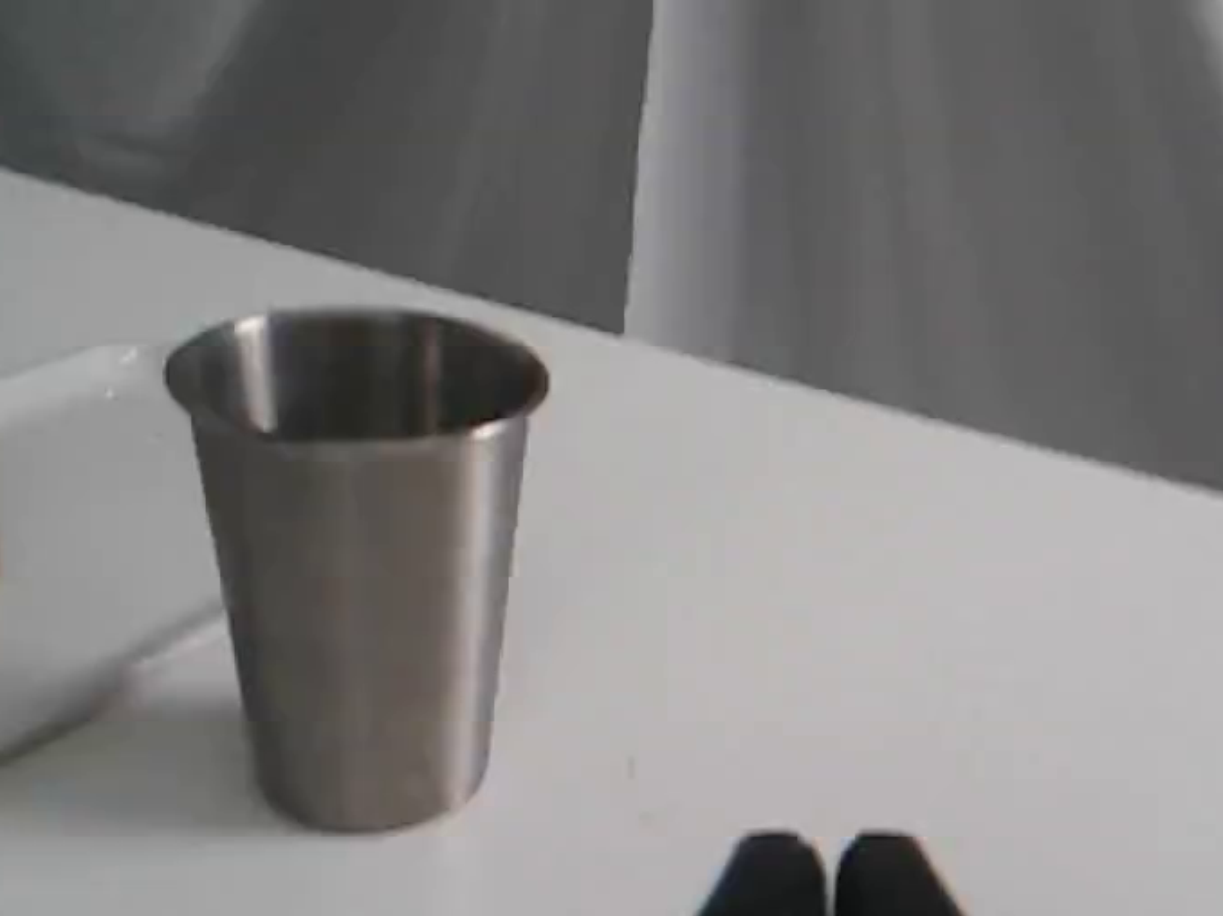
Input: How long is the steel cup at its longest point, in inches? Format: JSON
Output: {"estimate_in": 5}
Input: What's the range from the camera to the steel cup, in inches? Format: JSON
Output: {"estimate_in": 15}
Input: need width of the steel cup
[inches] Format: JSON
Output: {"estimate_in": 3}
